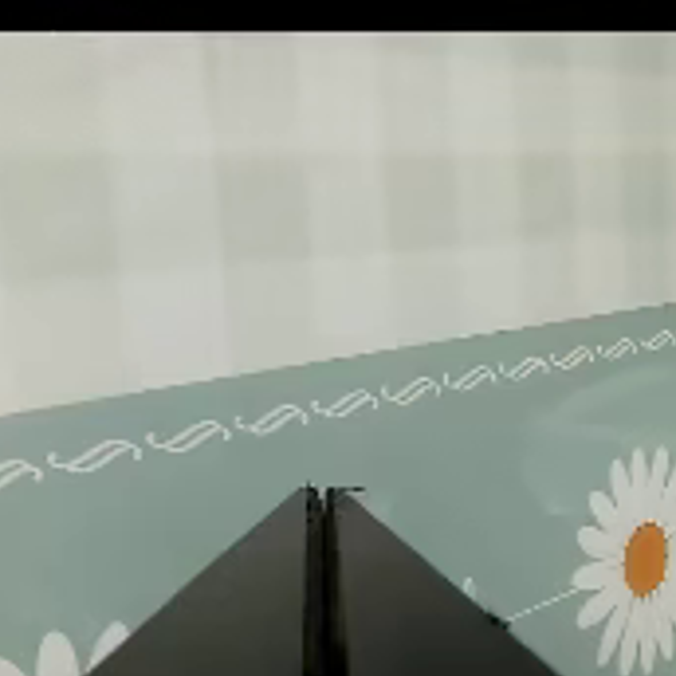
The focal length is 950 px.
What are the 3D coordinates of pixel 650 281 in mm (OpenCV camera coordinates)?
(160, -29, 486)

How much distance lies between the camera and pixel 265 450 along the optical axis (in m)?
0.345

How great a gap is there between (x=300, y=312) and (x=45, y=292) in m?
0.097

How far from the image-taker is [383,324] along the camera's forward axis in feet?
1.242

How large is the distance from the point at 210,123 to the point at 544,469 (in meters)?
0.223

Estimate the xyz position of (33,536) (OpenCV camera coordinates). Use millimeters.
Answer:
(-95, 62, 292)

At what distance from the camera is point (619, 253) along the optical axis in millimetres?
470

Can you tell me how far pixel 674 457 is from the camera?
1.640 ft

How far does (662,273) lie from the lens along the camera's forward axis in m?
0.492

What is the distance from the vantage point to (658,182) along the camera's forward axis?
1.602ft

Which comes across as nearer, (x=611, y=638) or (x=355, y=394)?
(x=355, y=394)

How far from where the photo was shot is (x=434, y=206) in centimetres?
39.4

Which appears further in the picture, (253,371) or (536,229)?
(536,229)

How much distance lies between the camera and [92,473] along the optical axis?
0.304 metres

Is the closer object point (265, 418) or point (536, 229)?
point (265, 418)

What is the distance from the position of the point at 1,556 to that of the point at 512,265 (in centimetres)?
24.8

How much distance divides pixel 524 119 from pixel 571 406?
13.5 centimetres

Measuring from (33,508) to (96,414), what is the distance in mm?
35

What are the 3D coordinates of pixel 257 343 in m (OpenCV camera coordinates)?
(-0.029, 0.002, 0.343)

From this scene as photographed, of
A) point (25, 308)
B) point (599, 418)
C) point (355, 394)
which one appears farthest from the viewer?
point (599, 418)

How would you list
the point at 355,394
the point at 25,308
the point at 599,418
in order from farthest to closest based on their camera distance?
1. the point at 599,418
2. the point at 355,394
3. the point at 25,308

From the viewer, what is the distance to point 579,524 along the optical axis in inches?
17.85

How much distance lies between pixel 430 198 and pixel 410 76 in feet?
0.161
